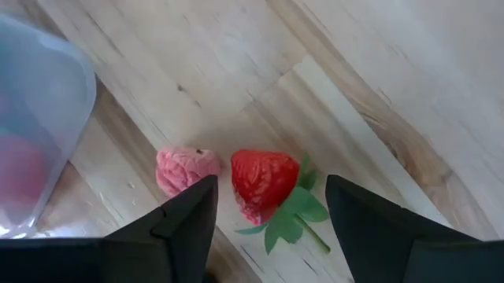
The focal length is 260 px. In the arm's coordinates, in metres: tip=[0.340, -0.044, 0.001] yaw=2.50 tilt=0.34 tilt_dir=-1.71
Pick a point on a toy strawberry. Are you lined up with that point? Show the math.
Toy strawberry: at (264, 182)
Going straight down, the gripper lands at: (277, 188)
Error right in the picture ~ -0.004 m
Error up in the picture ~ 0.006 m
Picture right, in the arm's axes = (cos(yaw), sin(yaw)) = (cos(2.50), sin(2.50)) = (-0.801, 0.598)
Picture up, in the arm's axes = (-sin(yaw), cos(yaw)) = (-0.598, -0.801)
Move = error right * picture right + error up * picture up = -0.004 * (-0.801, 0.598) + 0.006 * (-0.598, -0.801) = (0.000, -0.007) m
Target = tip + move = (0.340, -0.044) + (0.000, -0.007) = (0.340, -0.051) m
Distance to move = sqrt(0.000**2 + (-0.007)**2) = 0.007 m
Lined up (within 0.02 m)? 0.007 < 0.02, so yes
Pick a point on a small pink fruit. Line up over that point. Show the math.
Small pink fruit: at (187, 170)
Going straight down, the gripper lands at: (277, 188)
Error right in the picture ~ -0.037 m
Error up in the picture ~ 0.009 m
Picture right, in the arm's axes = (cos(yaw), sin(yaw)) = (cos(2.50), sin(2.50)) = (-0.801, 0.598)
Picture up, in the arm's axes = (-sin(yaw), cos(yaw)) = (-0.598, -0.801)
Move = error right * picture right + error up * picture up = -0.037 * (-0.801, 0.598) + 0.009 * (-0.598, -0.801) = (0.024, -0.029) m
Target = tip + move = (0.340, -0.044) + (0.024, -0.029) = (0.364, -0.073) m
Distance to move = sqrt(0.024**2 + (-0.029)**2) = 0.038 m
Lined up before moving (within 0.02 m)? 0.038 >= 0.02, so no
